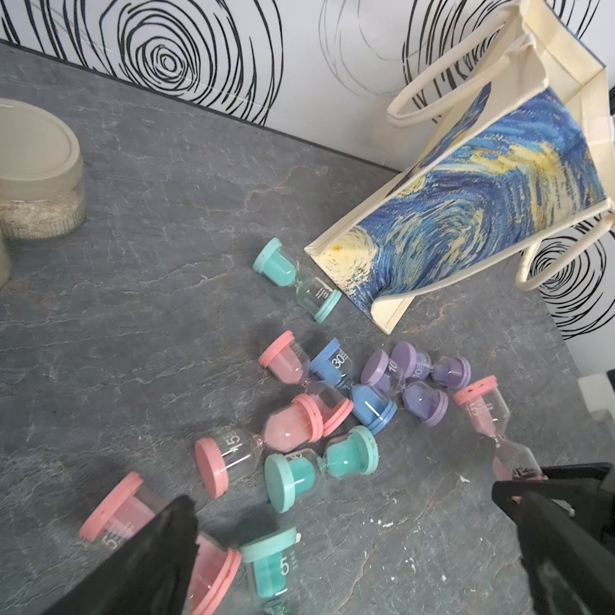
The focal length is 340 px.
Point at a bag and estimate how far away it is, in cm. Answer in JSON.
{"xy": [514, 173], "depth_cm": 33.6}
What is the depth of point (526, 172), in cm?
32.9
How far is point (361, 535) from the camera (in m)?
0.331
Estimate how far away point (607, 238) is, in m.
0.712
